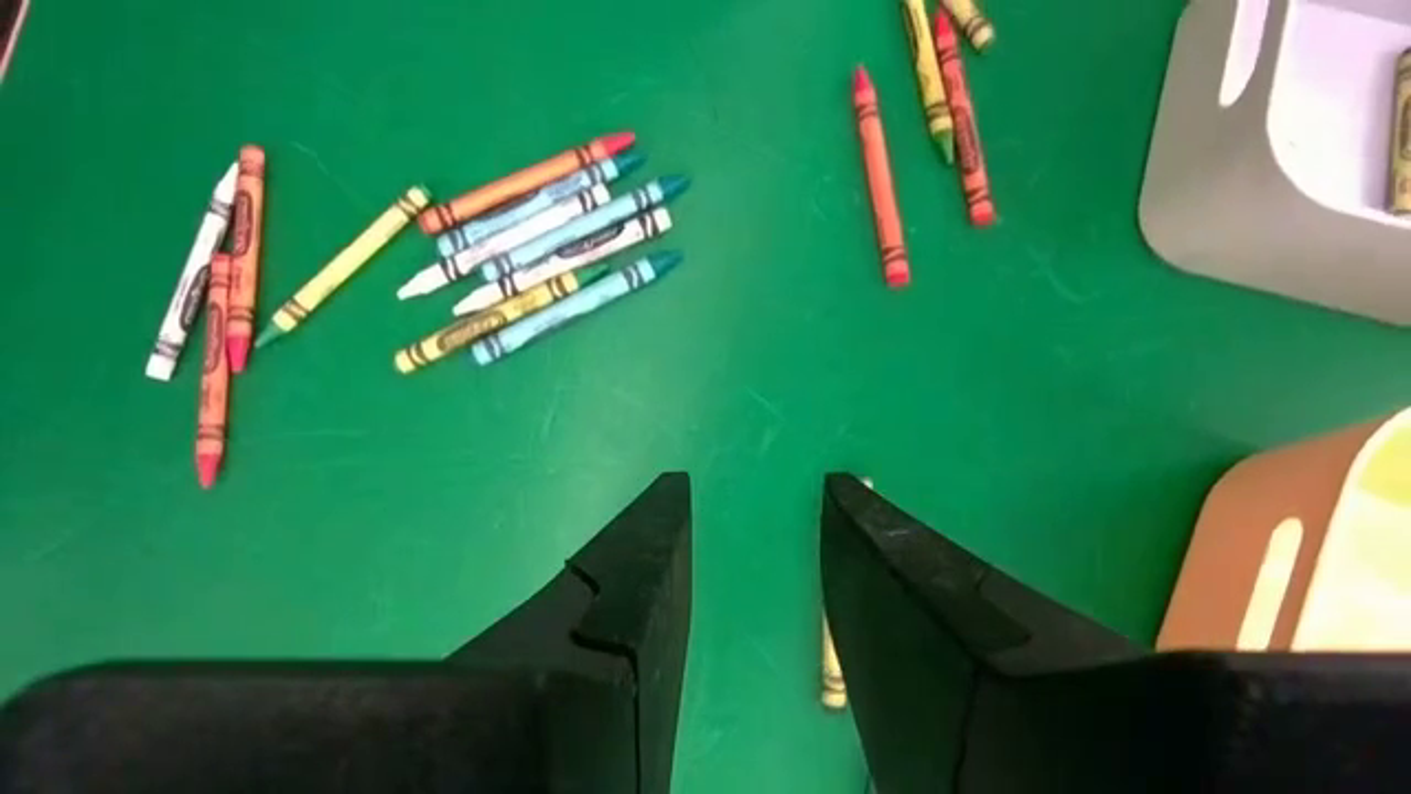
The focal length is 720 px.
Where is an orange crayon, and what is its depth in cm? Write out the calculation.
Position in the image: (865, 95)
Edge pixels: (859, 67), (899, 288)
Span in the image = sqrt((899 - 859)^2 + (288 - 67)^2) = 225 px
Physical span: about 9.4 cm
Depth = focal length * physical span / span in the image = 720 * 9.4 / 225 = 30.1 cm
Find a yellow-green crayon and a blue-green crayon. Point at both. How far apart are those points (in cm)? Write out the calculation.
Yellow-green crayon: at (393, 219), depth: about 28.7 cm
Blue-green crayon: at (653, 265), depth: about 28.4 cm
Gap across the image: about 10.7 cm
Depth gap = 28.7 - 28.4 = 0.3 cm
Distance = sqrt(gap across the image^2 + depth gap^2) = sqrt(10.7^2 + 0.3^2) = 10.7 cm
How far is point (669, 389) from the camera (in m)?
0.281
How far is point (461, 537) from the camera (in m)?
0.276
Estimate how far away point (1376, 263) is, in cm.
22.8
